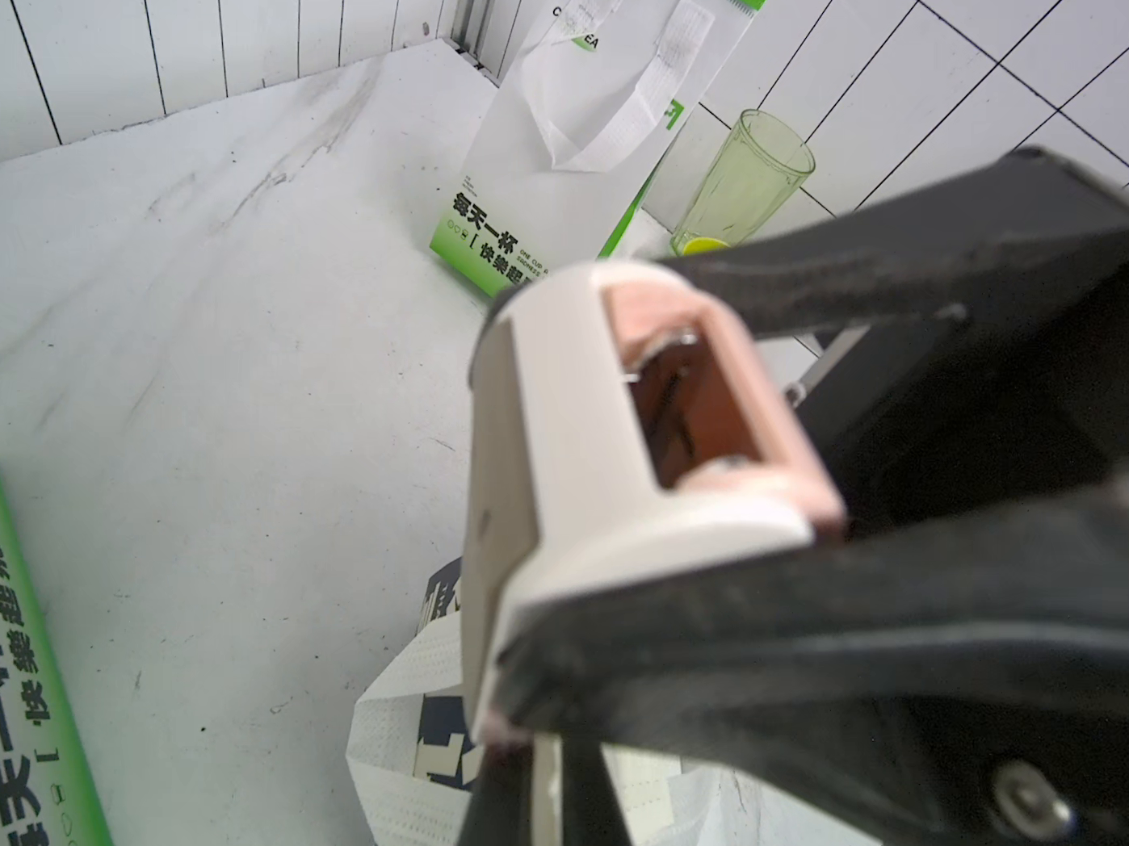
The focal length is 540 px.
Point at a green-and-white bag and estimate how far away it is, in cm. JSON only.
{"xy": [640, 27], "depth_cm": 34.2}
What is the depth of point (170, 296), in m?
0.34
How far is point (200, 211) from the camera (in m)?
0.39
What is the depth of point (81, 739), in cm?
22.5
